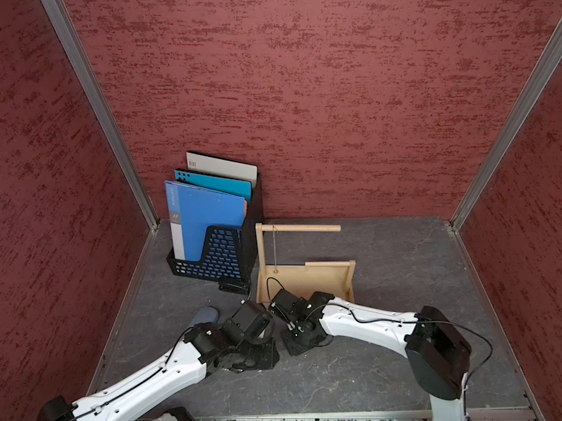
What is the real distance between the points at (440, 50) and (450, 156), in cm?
34.6
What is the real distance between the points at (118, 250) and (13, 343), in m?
0.426
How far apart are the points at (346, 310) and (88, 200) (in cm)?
76.7
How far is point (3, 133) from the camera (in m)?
0.614
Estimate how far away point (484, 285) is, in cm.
110.4
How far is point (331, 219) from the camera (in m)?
1.248
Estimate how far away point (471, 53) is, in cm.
81.1
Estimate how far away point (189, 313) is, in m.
0.984
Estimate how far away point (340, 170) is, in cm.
108.7
